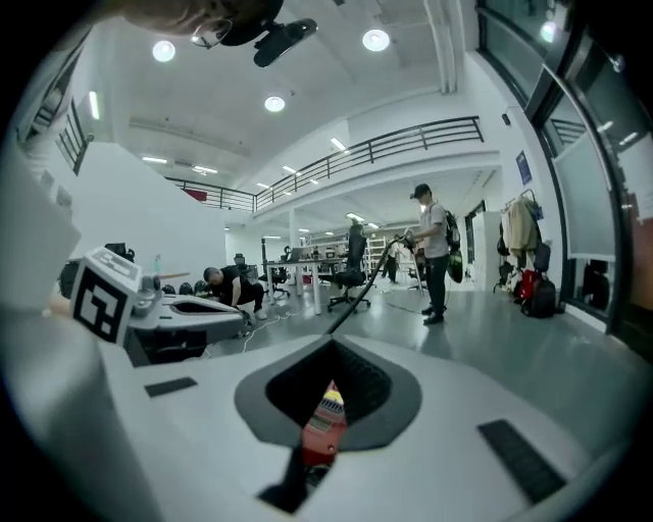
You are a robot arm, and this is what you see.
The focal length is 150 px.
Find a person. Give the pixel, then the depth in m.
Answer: (433,254), 1.59 metres
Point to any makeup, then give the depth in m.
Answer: Not found
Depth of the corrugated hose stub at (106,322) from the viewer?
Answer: Not found
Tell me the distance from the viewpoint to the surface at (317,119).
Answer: 4.10 metres
